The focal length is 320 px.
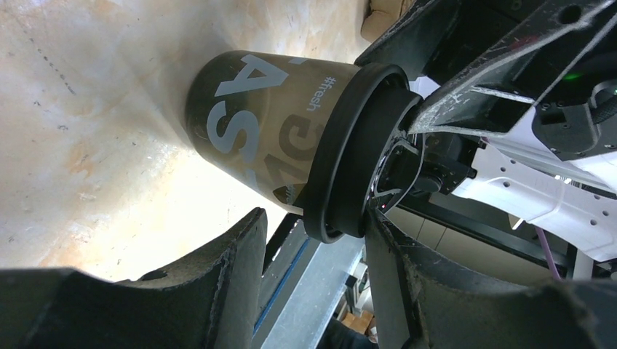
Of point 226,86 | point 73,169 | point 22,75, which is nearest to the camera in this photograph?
point 22,75

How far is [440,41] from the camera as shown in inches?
7.32

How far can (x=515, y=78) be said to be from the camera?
0.163 metres

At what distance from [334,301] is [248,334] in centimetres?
72.3

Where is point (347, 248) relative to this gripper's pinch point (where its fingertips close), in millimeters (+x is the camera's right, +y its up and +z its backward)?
(72, -139, -526)

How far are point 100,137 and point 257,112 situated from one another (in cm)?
6.6

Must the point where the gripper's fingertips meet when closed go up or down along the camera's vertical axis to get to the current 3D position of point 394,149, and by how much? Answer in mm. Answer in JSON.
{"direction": "up", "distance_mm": 31}

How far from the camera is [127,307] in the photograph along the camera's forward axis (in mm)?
44

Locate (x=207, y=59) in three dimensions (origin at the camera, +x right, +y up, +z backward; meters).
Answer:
(-0.056, 0.061, -0.166)

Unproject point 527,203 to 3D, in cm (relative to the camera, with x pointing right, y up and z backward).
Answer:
(25.7, -3.5, -37.6)

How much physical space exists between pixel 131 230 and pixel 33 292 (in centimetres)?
14.8

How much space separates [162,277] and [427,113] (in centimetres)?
11.9

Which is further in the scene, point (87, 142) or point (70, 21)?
point (87, 142)

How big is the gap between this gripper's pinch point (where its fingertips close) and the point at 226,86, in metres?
0.076

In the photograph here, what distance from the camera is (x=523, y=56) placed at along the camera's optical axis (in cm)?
15.3

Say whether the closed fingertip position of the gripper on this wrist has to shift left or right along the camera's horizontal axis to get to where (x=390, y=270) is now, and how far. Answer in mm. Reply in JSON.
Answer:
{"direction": "right", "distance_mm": 23}

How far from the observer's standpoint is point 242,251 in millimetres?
100

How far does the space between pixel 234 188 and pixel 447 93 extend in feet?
0.523

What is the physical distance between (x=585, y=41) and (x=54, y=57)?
0.710ft

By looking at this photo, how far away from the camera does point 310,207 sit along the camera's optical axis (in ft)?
0.428

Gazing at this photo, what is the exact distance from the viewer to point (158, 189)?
0.554 ft

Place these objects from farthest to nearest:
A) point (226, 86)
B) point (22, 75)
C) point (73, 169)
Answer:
point (226, 86) → point (73, 169) → point (22, 75)

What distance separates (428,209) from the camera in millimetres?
3826

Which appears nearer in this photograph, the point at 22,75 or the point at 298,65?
the point at 22,75

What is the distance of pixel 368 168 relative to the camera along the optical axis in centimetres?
12.2

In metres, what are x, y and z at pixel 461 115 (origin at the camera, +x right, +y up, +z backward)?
(0.076, 0.030, -0.161)

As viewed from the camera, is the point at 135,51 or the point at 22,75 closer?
the point at 22,75
